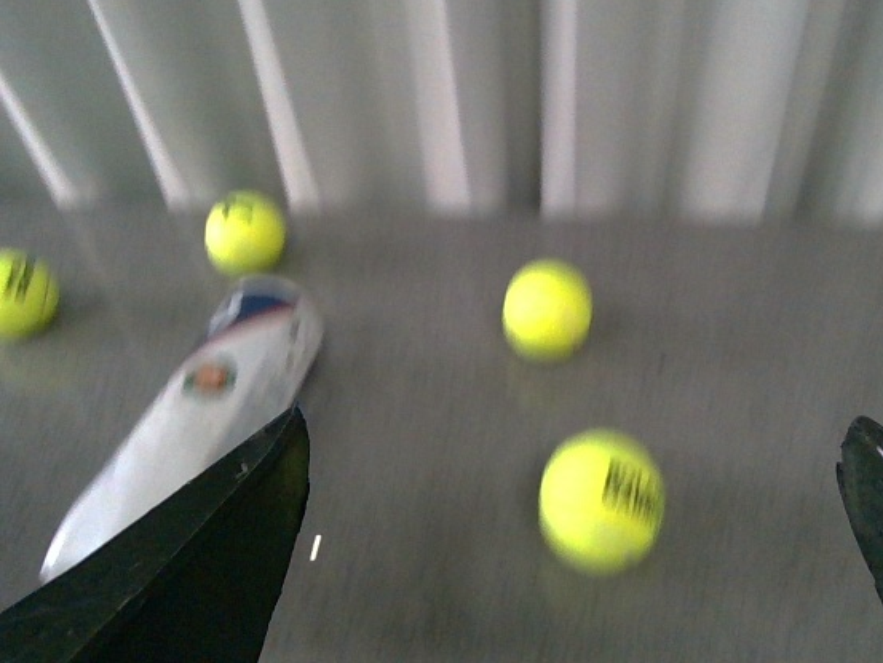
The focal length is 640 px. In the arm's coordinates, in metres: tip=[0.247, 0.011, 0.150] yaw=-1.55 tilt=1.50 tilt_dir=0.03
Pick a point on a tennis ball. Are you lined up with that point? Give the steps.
Tennis ball: pixel (601, 488)
Spot straight below the gripper: below the picture
Error right in the picture ≈ 0.026 m
Error up in the picture ≈ 0.142 m
Picture right, in the arm's axes = (cos(yaw), sin(yaw)) = (cos(-1.55), sin(-1.55)) = (0.021, -1.000)
Picture up, in the arm's axes = (-sin(yaw), cos(yaw)) = (1.000, 0.021)
Move = error right × picture right + error up × picture up = 0.026 × (0.021, -1.000) + 0.142 × (1.000, 0.021) = (0.143, -0.023) m
Target = tip + move = (0.247, 0.011) + (0.143, -0.023) = (0.390, -0.012) m
Length of the move = √(0.143² + (-0.023)²) = 0.145 m
Lined up (within 0.02 m)? 0.145 ≥ 0.02, so no
